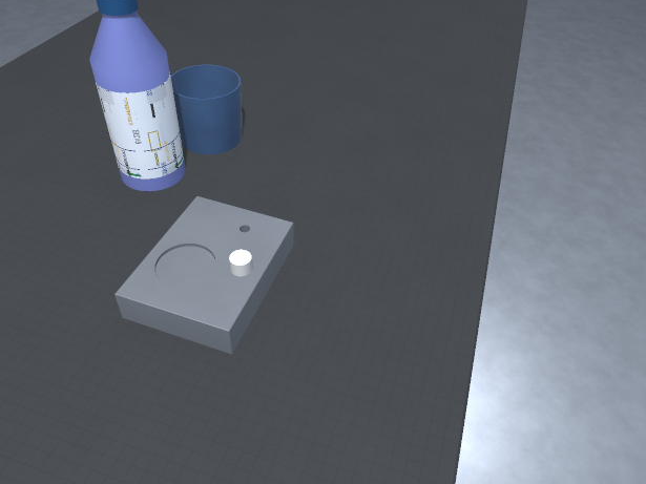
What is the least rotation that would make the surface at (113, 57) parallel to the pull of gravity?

27°

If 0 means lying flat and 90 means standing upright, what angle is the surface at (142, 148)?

90°

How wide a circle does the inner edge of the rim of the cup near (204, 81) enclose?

6.8 cm

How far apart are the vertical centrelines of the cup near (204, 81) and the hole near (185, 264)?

21.5 cm

